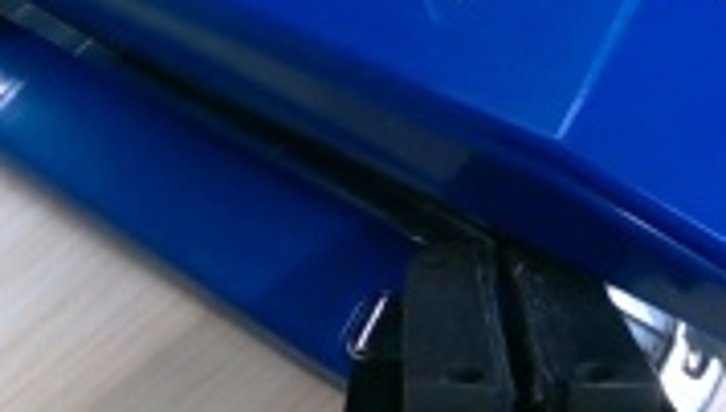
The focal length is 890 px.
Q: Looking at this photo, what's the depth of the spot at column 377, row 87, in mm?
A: Roughly 99 millimetres.
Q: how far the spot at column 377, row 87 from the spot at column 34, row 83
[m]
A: The distance is about 0.053 metres.
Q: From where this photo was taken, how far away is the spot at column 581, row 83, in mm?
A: About 96 millimetres.
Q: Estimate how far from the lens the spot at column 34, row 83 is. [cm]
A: Close to 12.5 centimetres.
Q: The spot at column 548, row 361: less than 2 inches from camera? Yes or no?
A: no
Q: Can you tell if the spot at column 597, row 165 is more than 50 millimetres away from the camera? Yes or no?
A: yes
